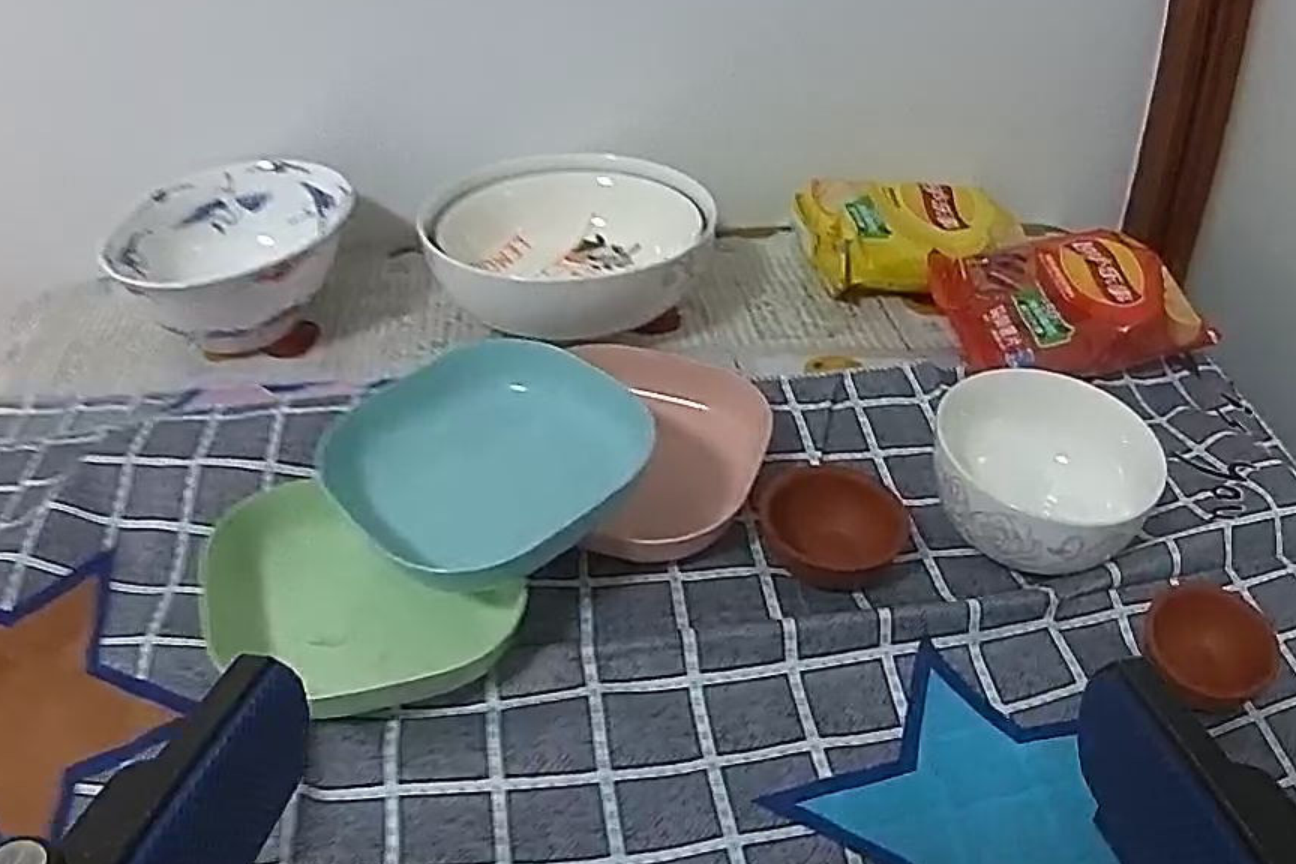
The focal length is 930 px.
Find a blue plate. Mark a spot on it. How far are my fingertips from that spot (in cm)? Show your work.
Where the fingertips would meet: at (694, 644), depth ≈ 13.1 cm
Blue plate: at (489, 459), depth ≈ 43.9 cm
Ahead = object depth - fingertip depth = 43.9 - 13.1 = 30.8 cm
Right of the fingertips ≈ -10.0 cm
Down from the fingertips ≈ -0.8 cm
Straight-line distance = √(ahead² + right² + down²) = √(30.8² + (-10.0)² + (-0.8)²) = 32.4 cm
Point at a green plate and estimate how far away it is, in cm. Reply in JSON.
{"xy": [299, 588], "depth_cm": 39.9}
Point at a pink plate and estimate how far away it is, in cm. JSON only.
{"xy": [707, 411], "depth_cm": 51.3}
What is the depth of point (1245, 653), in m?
0.372
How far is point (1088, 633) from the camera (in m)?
0.407
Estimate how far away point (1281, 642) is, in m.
0.398
